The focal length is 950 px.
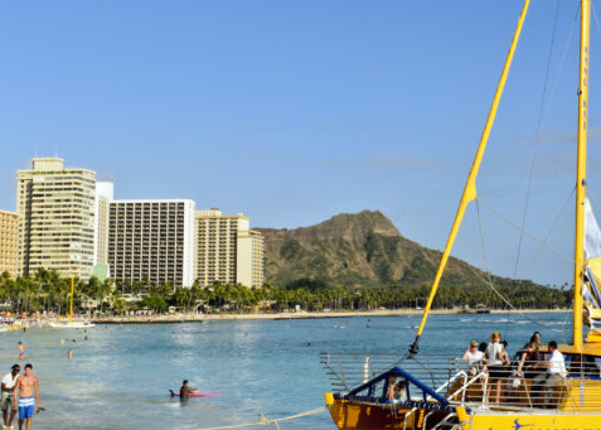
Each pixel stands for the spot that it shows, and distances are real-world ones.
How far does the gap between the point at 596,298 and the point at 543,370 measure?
7.67 ft

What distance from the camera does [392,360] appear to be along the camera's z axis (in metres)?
63.5

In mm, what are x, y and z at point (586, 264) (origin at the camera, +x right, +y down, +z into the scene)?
(5754, 1004, 18643)

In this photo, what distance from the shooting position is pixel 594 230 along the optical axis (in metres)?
18.9

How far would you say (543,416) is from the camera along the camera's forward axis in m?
17.0

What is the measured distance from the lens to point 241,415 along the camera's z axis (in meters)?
32.7

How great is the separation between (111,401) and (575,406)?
2416cm

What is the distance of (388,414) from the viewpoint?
64.4 ft

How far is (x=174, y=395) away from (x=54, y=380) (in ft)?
40.3

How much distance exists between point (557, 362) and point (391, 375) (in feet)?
10.8

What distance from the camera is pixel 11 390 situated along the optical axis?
25.4 m

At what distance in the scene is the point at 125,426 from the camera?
96.8ft

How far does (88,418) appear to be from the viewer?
31772 mm

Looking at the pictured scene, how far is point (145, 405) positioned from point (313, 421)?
970cm

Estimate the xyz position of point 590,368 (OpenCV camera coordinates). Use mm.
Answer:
(5858, 3116, 18850)

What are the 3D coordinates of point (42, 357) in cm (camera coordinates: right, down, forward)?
(-1898, 1048, 7426)

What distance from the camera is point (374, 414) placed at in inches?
782
